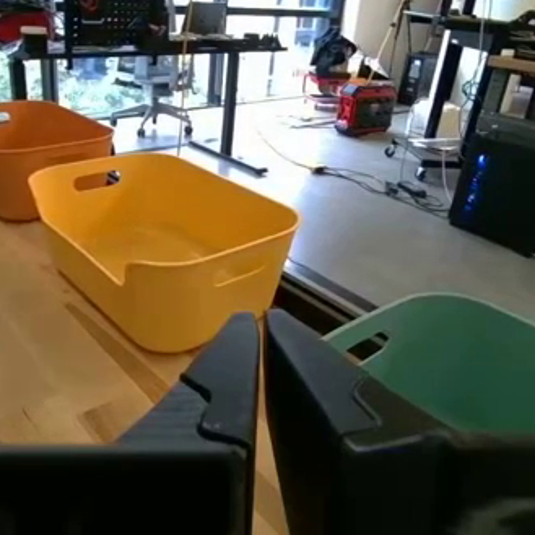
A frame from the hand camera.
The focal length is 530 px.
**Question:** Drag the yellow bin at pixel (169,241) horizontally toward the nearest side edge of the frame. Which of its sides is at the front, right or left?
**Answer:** Left.

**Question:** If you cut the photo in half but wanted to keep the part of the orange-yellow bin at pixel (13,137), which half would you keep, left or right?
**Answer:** Left.

